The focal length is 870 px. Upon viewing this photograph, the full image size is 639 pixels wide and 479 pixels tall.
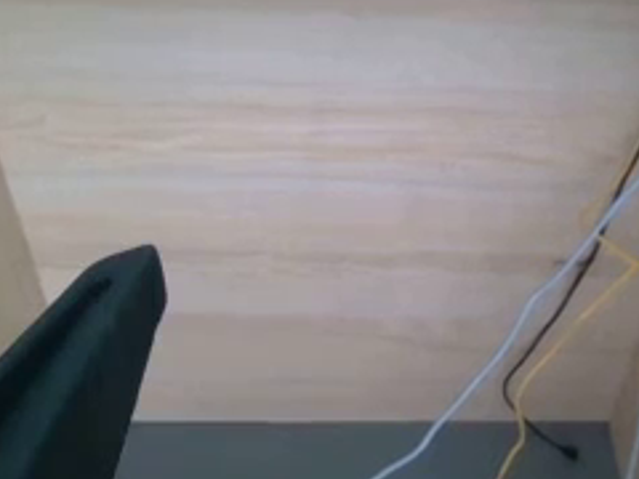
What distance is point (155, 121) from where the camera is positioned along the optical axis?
0.906m

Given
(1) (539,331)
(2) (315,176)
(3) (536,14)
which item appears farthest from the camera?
(1) (539,331)

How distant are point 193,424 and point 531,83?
0.631 meters

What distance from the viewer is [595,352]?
42.81 inches

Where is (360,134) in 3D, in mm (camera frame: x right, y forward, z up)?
(41, 901, 101)

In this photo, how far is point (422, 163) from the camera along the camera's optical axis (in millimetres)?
921

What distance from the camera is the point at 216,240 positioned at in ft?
3.286

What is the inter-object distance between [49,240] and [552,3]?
576 millimetres

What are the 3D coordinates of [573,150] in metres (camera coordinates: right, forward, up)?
(0.255, 0.897, 0.089)

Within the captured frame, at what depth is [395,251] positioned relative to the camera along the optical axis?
99.7 cm

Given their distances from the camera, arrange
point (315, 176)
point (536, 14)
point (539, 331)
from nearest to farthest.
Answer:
1. point (536, 14)
2. point (315, 176)
3. point (539, 331)

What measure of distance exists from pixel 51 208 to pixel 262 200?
217 millimetres

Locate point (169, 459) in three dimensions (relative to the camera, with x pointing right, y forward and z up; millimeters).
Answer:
(-188, 1152, -280)

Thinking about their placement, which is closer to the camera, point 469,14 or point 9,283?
point 469,14

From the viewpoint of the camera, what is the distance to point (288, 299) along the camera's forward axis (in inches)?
41.43

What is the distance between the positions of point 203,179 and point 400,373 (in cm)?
36.6

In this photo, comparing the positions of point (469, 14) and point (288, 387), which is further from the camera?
point (288, 387)

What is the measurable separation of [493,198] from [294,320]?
0.287 meters

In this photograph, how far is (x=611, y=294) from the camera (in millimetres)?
1021

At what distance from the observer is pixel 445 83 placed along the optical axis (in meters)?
0.861

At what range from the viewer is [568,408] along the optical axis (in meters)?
1.160

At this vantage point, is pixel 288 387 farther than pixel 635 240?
Yes

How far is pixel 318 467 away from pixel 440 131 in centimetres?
47.9
